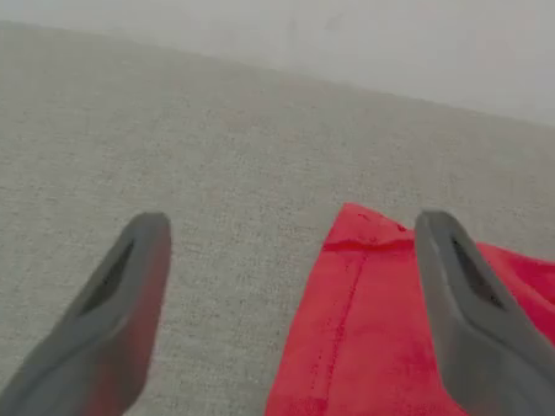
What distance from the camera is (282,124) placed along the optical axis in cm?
34.7

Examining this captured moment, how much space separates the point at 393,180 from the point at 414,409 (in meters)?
0.135

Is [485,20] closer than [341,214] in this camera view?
No

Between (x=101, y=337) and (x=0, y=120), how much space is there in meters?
0.278

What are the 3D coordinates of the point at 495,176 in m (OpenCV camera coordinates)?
(0.119, -0.017, 0.326)

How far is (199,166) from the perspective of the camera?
0.302 m

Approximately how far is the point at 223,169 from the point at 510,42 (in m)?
0.351

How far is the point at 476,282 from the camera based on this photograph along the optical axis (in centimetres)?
8.5

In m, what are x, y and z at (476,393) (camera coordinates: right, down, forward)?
(0.025, 0.023, 0.077)

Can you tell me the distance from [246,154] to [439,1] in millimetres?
295

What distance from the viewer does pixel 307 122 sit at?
353 millimetres

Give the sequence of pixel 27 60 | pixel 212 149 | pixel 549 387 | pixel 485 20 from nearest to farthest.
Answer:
pixel 549 387 < pixel 212 149 < pixel 27 60 < pixel 485 20

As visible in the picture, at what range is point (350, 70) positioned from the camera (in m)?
0.568

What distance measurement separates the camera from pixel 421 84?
1.856 ft

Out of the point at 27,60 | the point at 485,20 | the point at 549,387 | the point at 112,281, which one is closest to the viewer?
the point at 549,387

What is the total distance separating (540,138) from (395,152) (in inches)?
4.43

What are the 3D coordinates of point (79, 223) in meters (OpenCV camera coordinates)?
(-0.083, 0.006, 0.261)

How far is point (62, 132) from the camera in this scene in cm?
31.6

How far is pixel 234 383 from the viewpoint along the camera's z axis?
207 millimetres

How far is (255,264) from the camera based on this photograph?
0.821 feet

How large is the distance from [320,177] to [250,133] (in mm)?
53

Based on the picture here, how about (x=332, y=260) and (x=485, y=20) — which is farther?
(x=485, y=20)

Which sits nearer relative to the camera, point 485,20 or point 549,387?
point 549,387
